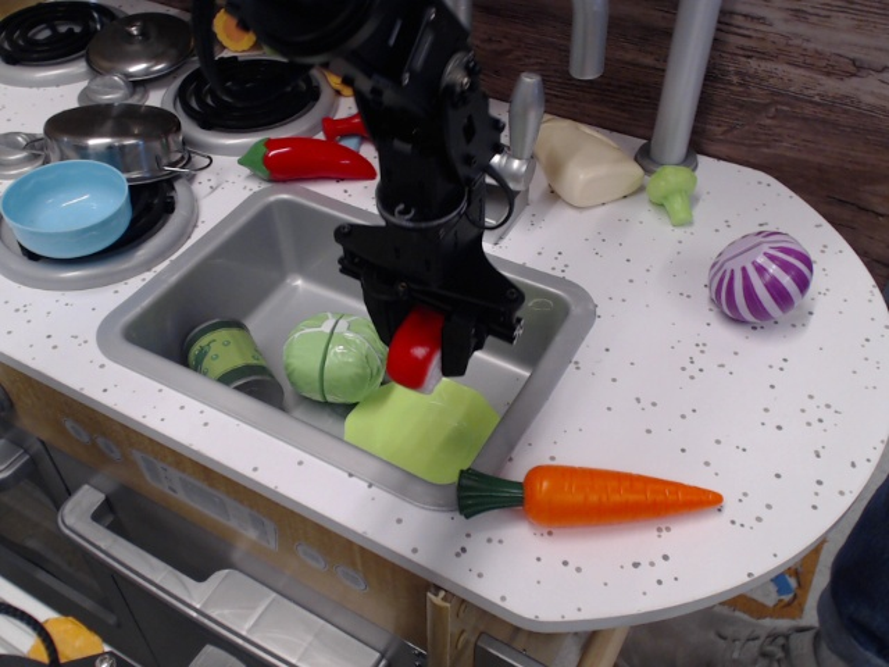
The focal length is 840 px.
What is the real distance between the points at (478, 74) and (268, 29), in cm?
10.1
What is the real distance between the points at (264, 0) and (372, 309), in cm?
22.3
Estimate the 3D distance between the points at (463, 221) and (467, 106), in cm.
7.6
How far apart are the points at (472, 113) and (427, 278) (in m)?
0.091
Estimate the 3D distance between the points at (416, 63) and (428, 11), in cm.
1.8
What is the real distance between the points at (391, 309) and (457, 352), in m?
0.043
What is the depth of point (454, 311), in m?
0.409
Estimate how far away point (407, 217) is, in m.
0.360
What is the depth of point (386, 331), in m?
0.441
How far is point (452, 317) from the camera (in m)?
0.407
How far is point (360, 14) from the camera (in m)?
0.230
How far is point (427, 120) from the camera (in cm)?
30.1
